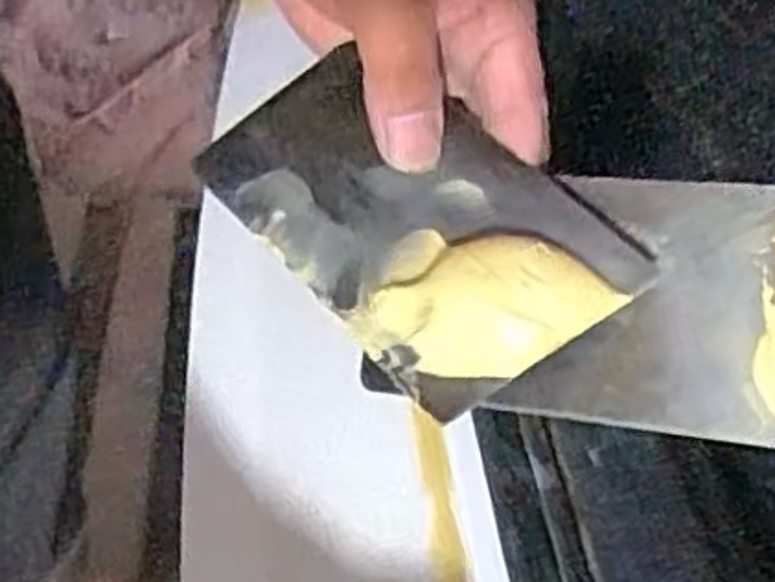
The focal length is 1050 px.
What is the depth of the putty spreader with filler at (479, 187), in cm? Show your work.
Edges: (247, 115), (509, 384)
True size ≈ 11.3 cm
Apparent size = sqrt((509 - 247)^2 + (384 - 115)^2) = 376 px
Depth = focal length * true size / apparent size = 1050 * 11.3 / 376 = 31.6 cm
